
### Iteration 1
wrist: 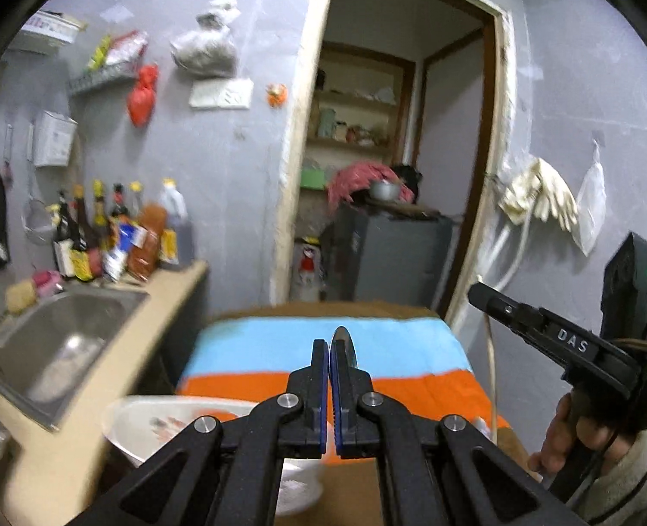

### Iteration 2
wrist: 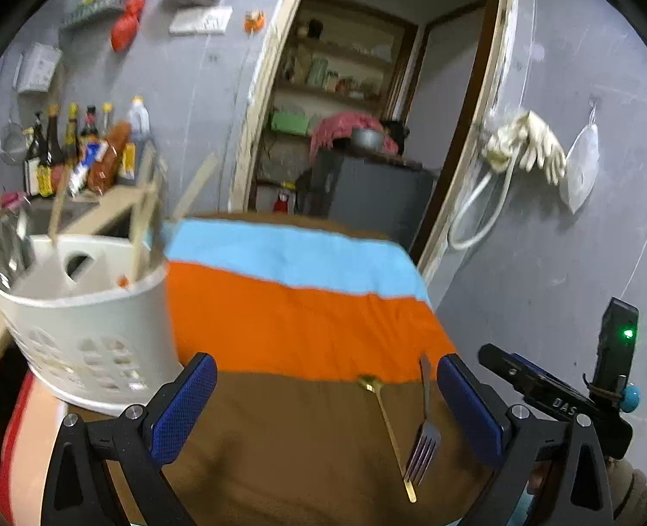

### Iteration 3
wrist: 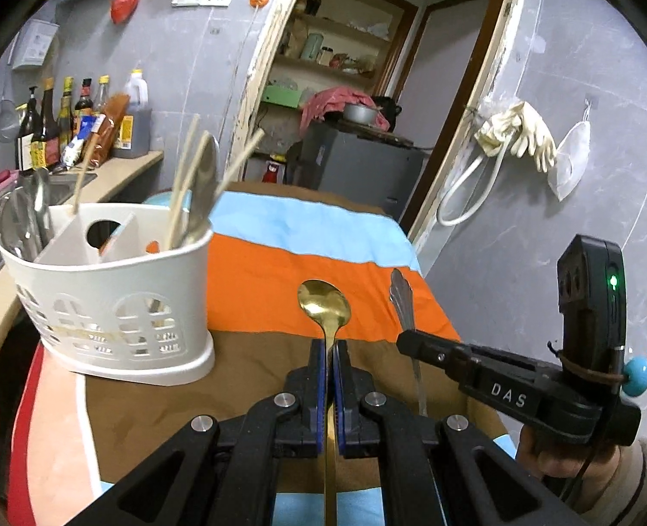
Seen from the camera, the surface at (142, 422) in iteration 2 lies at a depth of 6 cm.
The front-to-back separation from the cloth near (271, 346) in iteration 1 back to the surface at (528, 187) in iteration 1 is 20 cm.
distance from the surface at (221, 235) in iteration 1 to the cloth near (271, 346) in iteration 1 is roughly 45 cm
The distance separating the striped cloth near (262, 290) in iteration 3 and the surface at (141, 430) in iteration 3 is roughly 20 cm.
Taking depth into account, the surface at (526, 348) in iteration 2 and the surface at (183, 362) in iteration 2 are 82 cm apart.
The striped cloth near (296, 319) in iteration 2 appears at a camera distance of 31 cm.
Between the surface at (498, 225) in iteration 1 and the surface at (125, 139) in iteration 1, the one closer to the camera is the surface at (125, 139) in iteration 1.
